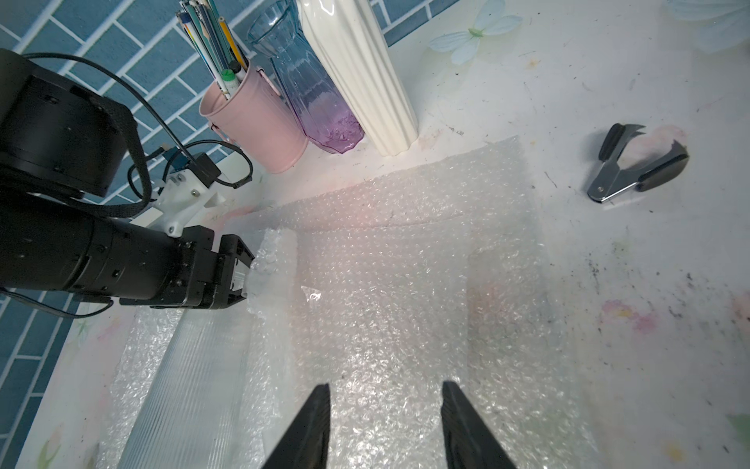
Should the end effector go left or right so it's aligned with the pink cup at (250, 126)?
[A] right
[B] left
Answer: B
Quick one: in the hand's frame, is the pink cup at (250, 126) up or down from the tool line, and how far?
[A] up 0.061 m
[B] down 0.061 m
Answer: A
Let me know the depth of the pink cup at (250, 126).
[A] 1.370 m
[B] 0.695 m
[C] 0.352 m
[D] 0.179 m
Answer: C
